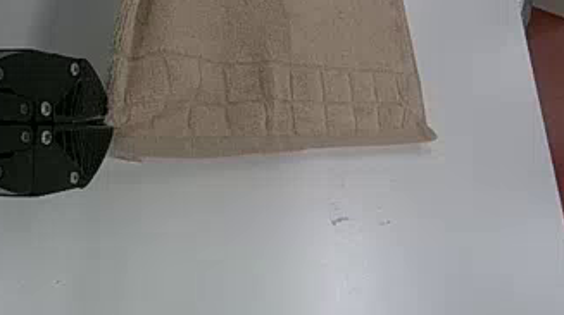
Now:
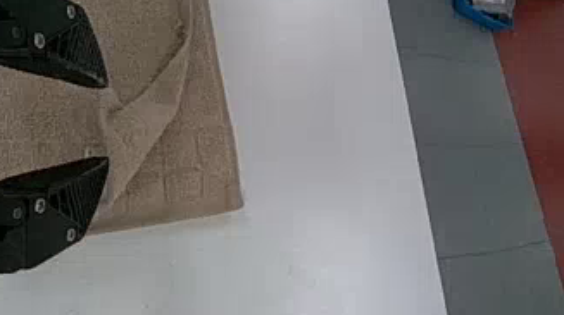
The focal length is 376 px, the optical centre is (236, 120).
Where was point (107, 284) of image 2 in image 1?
[351, 188]
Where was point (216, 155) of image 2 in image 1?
[412, 97]
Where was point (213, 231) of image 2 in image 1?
[413, 157]
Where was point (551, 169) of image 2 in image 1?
hidden
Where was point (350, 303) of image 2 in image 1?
[504, 231]
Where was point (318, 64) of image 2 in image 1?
[470, 34]
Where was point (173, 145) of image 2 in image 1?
[383, 83]
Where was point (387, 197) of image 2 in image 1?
[522, 150]
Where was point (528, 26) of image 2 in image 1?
[536, 43]
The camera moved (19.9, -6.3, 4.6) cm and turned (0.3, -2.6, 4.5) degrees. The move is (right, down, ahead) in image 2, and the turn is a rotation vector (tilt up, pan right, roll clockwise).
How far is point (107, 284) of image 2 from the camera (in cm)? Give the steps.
Match in image 1: (351, 188)
Lens distortion: small
Corrected for the turn = (351, 188) rotated by (-0.3, 2.6, -4.5) degrees = (375, 181)
Parallax in x = 375 - 107 = 268 px
Pixels from centre = 375 - 236 = 139 px
Depth = (focal length × move right - pixels from centre × move ahead) / parallax = (376 × 19.9 - 139 × 4.6) / 268 = (7482.4 - 639.4) / 268 = 6843 / 268 = 25.5 cm
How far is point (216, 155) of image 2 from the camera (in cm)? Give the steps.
Match in image 1: (412, 97)
Lens distortion: small
Corrected for the turn = (412, 97) rotated by (-0.3, 2.6, -4.5) degrees = (431, 84)
Parallax in x = 431 - 216 = 215 px
Pixels from centre = 431 - 236 = 195 px
Depth = (focal length × move right - pixels from centre × move ahead) / parallax = (376 × 19.9 - 195 × 4.6) / 215 = (7482.4 - 897) / 215 = 6585.4 / 215 = 30.6 cm
